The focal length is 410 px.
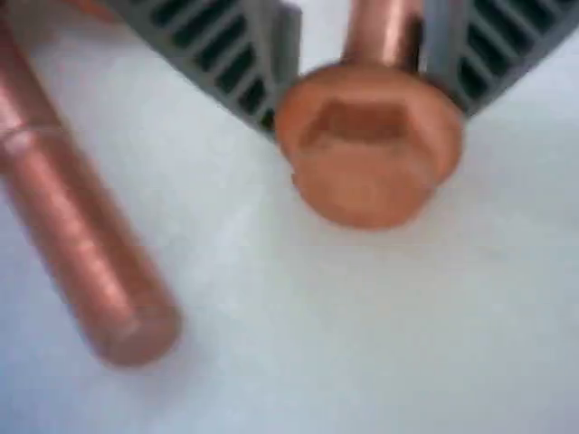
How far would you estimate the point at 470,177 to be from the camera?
103 mm

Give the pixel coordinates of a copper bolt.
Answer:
(366,136)

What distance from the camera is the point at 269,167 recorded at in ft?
0.366

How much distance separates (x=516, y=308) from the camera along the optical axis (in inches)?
4.94
